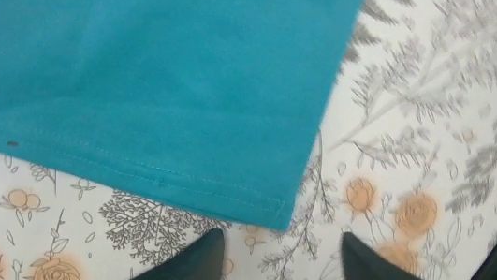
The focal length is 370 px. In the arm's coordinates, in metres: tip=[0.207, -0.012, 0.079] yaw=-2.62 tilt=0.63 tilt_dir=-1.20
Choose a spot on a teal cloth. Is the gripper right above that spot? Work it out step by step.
Teal cloth: at (171, 84)
Where the gripper would land: (269, 195)
Offset right in the picture: about -0.050 m
Offset up in the picture: about 0.061 m
Picture right, in the arm's axes = (cos(yaw), sin(yaw)) = (cos(-2.62), sin(-2.62)) = (-0.867, -0.498)
Picture up, in the arm's axes = (-sin(yaw), cos(yaw)) = (0.498, -0.867)
Move = offset right * picture right + offset up * picture up = -0.050 * (-0.867, -0.498) + 0.061 * (0.498, -0.867) = (0.074, -0.028) m
Goal = tip + move = (0.207, -0.012) + (0.074, -0.028) = (0.281, -0.040) m
Distance to move = sqrt(0.074^2 + (-0.028)^2) = 0.079 m
Lined up (within 0.02 m)? 0.079 >= 0.02, so no
